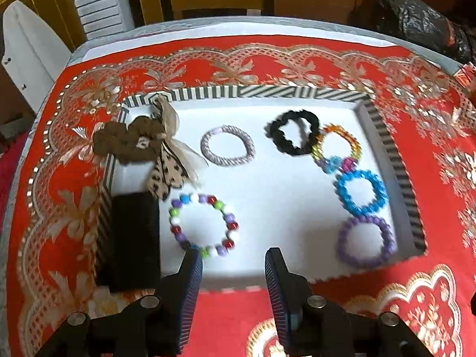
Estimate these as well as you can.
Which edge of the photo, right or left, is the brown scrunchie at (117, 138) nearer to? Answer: Left.
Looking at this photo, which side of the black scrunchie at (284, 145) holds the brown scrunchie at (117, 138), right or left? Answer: Left.
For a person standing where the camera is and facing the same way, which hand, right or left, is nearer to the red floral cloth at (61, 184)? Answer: Left.
